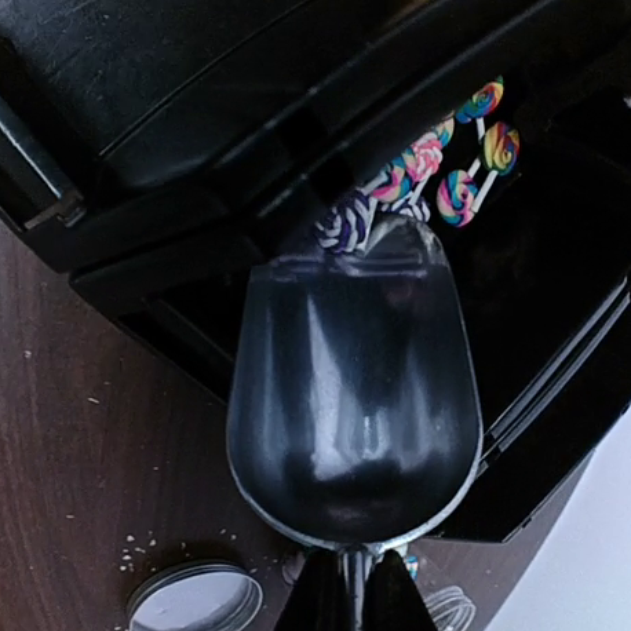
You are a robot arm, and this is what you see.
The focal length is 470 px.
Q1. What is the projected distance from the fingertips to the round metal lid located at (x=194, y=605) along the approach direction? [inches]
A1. 3.5 in.

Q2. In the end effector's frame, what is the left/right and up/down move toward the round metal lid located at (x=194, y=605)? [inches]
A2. 3.8 in to the left / 6.8 in down.

